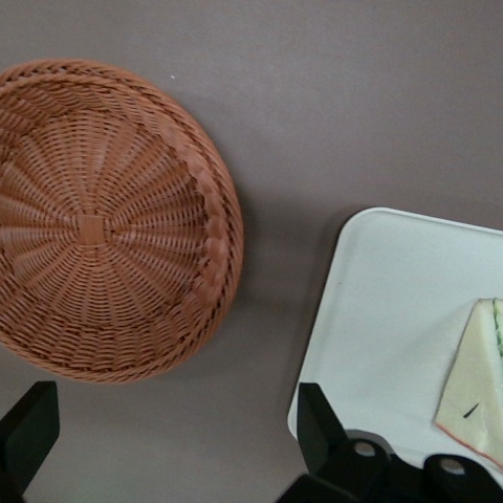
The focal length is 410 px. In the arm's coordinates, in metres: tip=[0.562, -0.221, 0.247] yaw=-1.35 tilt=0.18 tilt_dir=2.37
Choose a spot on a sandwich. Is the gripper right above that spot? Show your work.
Sandwich: pixel (502, 384)
Spot straight below the gripper: (229, 261)
Error right in the picture ≈ 0.228 m
Error up in the picture ≈ -0.101 m
Picture right, in the arm's axes = (cos(yaw), sin(yaw)) = (cos(-1.35), sin(-1.35)) = (0.219, -0.976)
Picture up, in the arm's axes = (-sin(yaw), cos(yaw)) = (0.976, 0.219)
Move = error right * picture right + error up * picture up = 0.228 * (0.219, -0.976) + (-0.101) * (0.976, 0.219) = (-0.049, -0.245) m
Target = tip + move = (0.562, -0.221) + (-0.049, -0.245) = (0.513, -0.466) m
Distance to move = sqrt((-0.049)^2 + (-0.245)^2) = 0.250 m
Lined up (within 0.02 m)? 0.250 >= 0.02, so no
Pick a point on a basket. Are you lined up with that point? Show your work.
Basket: pixel (88, 221)
Spot straight below the gripper: (229, 261)
Error right in the picture ≈ -0.144 m
Error up in the picture ≈ 0.024 m
Picture right, in the arm's axes = (cos(yaw), sin(yaw)) = (cos(-1.35), sin(-1.35)) = (0.219, -0.976)
Picture up, in the arm's axes = (-sin(yaw), cos(yaw)) = (0.976, 0.219)
Move = error right * picture right + error up * picture up = -0.144 * (0.219, -0.976) + 0.024 * (0.976, 0.219) = (-0.008, 0.146) m
Target = tip + move = (0.562, -0.221) + (-0.008, 0.146) = (0.554, -0.075) m
Distance to move = sqrt((-0.008)^2 + 0.146^2) = 0.146 m
Lined up (within 0.02 m)? 0.146 >= 0.02, so no
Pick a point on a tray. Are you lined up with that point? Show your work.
Tray: pixel (397, 303)
Spot straight below the gripper: (229, 261)
Error right in the picture ≈ 0.155 m
Error up in the picture ≈ -0.053 m
Picture right, in the arm's axes = (cos(yaw), sin(yaw)) = (cos(-1.35), sin(-1.35)) = (0.219, -0.976)
Picture up, in the arm's axes = (-sin(yaw), cos(yaw)) = (0.976, 0.219)
Move = error right * picture right + error up * picture up = 0.155 * (0.219, -0.976) + (-0.053) * (0.976, 0.219) = (-0.018, -0.163) m
Target = tip + move = (0.562, -0.221) + (-0.018, -0.163) = (0.544, -0.384) m
Distance to move = sqrt((-0.018)^2 + (-0.163)^2) = 0.164 m
Lined up (within 0.02 m)? 0.164 >= 0.02, so no
